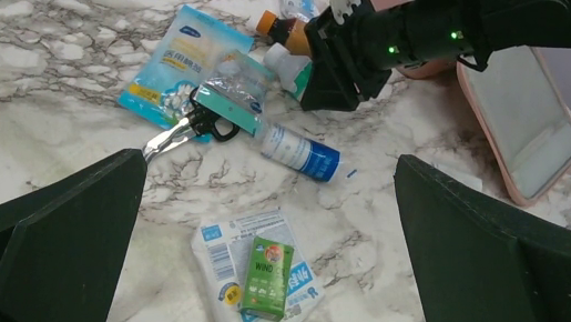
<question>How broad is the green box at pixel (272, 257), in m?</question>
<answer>About 0.034 meters</answer>
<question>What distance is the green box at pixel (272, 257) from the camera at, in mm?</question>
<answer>About 355 millimeters</answer>
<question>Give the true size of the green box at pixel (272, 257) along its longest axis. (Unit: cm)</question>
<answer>About 5.8 centimeters</answer>
